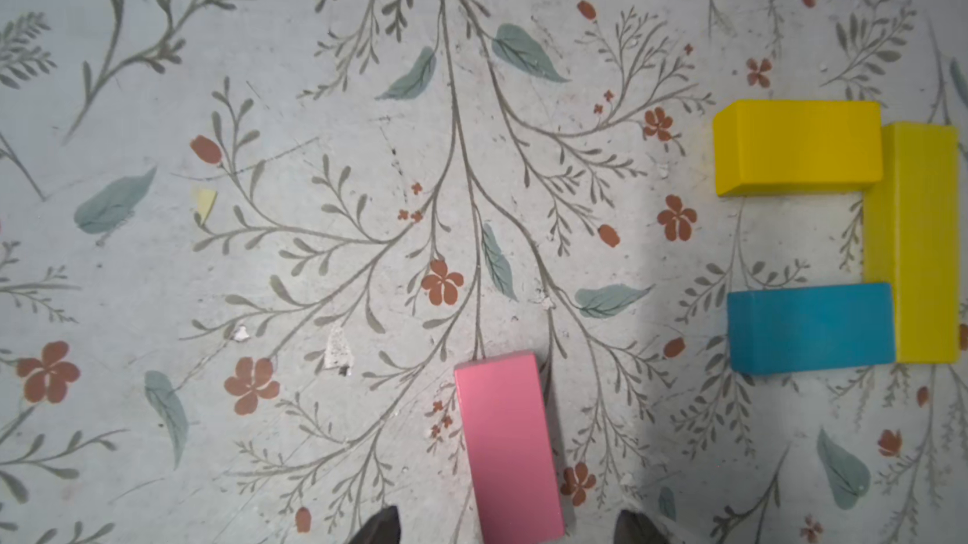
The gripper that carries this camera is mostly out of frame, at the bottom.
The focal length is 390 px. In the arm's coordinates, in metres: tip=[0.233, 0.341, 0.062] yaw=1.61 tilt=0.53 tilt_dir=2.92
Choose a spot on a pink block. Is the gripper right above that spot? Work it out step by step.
Pink block: pixel (508, 453)
Going straight down, the gripper lands at: (499, 477)
Error right in the image ~ 0.002 m
Error up in the image ~ 0.008 m
Image right, in the arm's axes = (cos(yaw), sin(yaw)) = (cos(1.61), sin(1.61)) = (-0.039, 0.999)
Image up, in the arm's axes = (-sin(yaw), cos(yaw)) = (-0.999, -0.039)
Move = error right * image right + error up * image up = 0.002 * (-0.039, 0.999) + 0.008 * (-0.999, -0.039) = (-0.008, 0.002) m
Target = tip + move = (0.233, 0.341) + (-0.008, 0.002) = (0.225, 0.343) m
Distance to move = sqrt((-0.008)**2 + 0.002**2) = 0.008 m
Lined up (within 0.02 m)? 0.008 < 0.02, so yes
